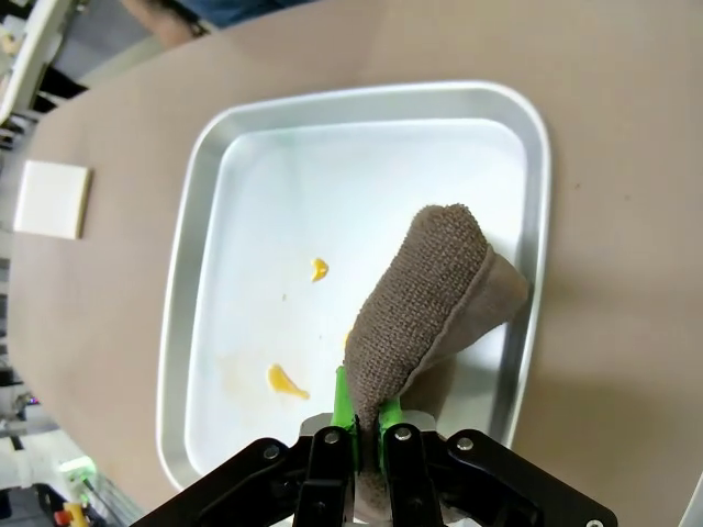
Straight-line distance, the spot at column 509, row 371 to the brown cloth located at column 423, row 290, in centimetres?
13.4 cm.
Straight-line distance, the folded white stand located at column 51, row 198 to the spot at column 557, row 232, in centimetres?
62.0 cm.
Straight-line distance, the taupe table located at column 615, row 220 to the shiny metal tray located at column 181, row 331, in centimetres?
35.2 cm.
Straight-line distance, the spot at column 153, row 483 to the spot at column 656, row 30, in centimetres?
64.7 cm.
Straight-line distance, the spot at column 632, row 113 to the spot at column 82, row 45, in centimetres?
345.5 cm.
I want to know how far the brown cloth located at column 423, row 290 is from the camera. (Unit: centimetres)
12.1 cm.
